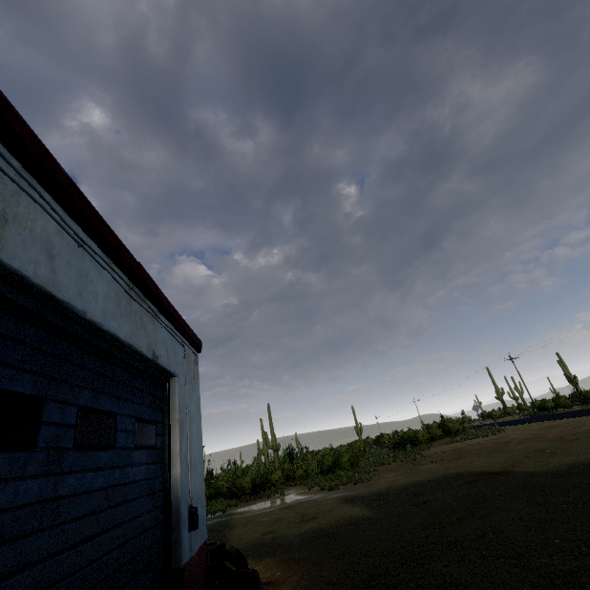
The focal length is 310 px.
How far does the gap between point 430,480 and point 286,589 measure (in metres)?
10.1

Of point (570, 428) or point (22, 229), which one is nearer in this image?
point (22, 229)

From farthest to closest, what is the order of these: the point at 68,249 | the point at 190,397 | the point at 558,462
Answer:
the point at 558,462, the point at 190,397, the point at 68,249

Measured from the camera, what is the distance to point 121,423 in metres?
3.24

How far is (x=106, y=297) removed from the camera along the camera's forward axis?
9.90 ft

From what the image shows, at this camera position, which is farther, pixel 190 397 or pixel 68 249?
pixel 190 397

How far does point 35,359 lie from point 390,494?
12.9 metres

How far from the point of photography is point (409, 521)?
761cm

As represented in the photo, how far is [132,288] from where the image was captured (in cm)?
361

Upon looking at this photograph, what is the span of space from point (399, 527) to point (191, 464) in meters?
5.61

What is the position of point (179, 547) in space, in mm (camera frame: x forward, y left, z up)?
(3845, 1476, -3205)

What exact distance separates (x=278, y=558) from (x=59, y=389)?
6874 millimetres

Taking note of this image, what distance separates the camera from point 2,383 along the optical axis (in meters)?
1.90

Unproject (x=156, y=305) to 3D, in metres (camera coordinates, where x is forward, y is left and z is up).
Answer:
(4.28, 1.96, -0.16)

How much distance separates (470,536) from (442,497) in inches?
155

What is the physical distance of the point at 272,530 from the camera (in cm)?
1002

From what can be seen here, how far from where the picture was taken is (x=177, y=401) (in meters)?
4.63

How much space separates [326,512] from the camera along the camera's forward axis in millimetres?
10741

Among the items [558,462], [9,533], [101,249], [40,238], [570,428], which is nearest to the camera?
[9,533]

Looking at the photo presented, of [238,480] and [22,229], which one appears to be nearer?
[22,229]

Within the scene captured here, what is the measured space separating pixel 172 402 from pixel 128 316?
1.83 meters

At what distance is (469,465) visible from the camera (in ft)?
46.8

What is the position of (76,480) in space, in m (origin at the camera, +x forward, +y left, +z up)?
(2.42, 1.75, -1.49)
